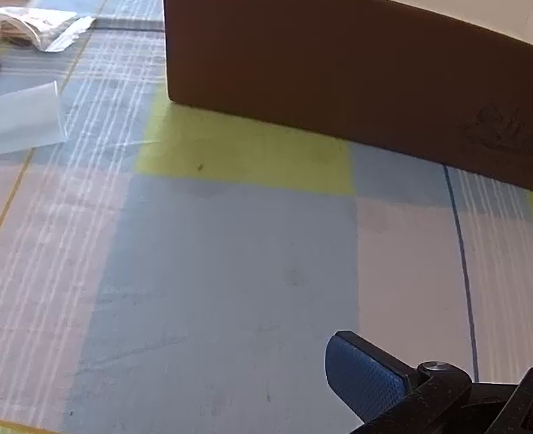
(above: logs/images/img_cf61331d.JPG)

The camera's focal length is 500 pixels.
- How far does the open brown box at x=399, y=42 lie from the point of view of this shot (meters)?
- Approximately 0.288m.
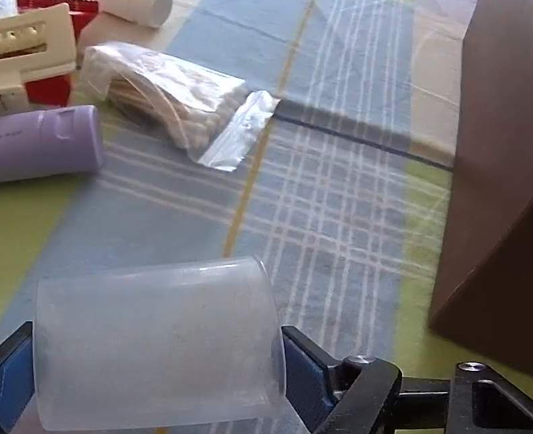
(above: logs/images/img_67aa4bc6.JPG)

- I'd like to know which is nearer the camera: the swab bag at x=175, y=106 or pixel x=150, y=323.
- Pixel x=150, y=323.
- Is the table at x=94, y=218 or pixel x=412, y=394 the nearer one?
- Pixel x=412, y=394.
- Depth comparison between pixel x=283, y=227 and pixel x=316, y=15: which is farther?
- Pixel x=316, y=15.
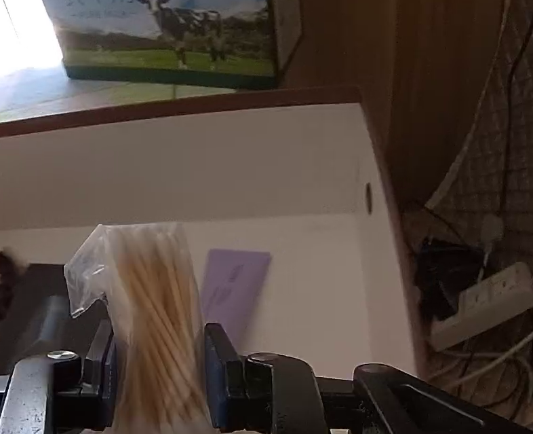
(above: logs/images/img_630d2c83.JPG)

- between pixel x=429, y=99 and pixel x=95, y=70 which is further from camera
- Pixel x=429, y=99.
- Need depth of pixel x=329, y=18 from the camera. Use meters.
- Approximately 0.674m.
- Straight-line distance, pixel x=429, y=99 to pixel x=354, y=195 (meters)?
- Approximately 0.501m.
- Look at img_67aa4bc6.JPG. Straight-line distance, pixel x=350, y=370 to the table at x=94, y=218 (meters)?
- Approximately 0.136m.
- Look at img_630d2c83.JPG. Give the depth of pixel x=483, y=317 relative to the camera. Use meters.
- Approximately 0.589m.
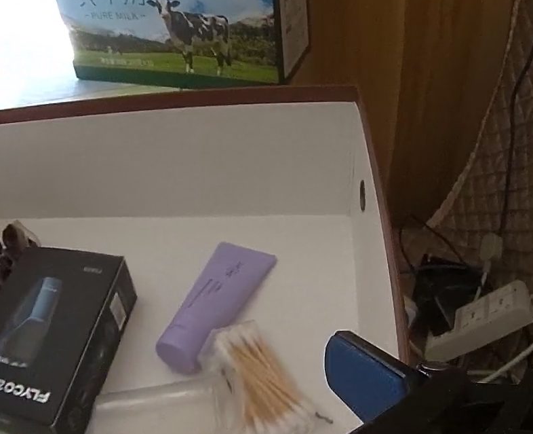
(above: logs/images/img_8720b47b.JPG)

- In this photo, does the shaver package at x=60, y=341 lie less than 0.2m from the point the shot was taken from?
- No.
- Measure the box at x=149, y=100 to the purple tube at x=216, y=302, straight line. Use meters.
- Approximately 0.142m.
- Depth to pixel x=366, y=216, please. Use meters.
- Approximately 0.305m.
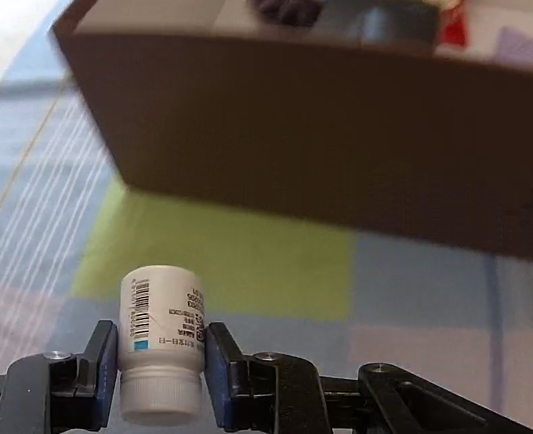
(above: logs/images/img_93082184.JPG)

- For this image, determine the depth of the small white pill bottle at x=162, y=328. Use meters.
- Approximately 0.121m.
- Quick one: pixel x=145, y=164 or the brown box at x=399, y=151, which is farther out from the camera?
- Pixel x=145, y=164.
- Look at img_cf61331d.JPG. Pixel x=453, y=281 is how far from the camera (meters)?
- Approximately 0.303m.
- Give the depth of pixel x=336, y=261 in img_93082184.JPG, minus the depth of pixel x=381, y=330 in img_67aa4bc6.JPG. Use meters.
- 0.061m.
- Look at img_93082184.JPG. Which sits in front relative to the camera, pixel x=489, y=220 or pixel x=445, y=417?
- Pixel x=445, y=417.
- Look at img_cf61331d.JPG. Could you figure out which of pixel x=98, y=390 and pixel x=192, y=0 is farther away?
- Pixel x=192, y=0.
